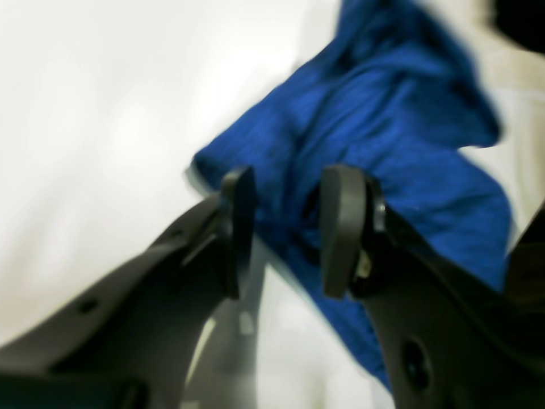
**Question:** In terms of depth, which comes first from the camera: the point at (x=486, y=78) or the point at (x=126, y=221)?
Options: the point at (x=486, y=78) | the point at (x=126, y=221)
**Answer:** the point at (x=126, y=221)

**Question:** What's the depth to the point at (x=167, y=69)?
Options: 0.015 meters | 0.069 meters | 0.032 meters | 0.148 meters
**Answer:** 0.148 meters

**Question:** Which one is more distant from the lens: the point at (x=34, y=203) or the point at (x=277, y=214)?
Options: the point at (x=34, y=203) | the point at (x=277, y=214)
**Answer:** the point at (x=277, y=214)

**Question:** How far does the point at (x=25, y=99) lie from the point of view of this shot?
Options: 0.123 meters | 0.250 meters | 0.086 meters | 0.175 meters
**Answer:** 0.123 meters

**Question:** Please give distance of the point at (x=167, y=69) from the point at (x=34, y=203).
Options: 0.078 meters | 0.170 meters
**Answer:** 0.078 meters

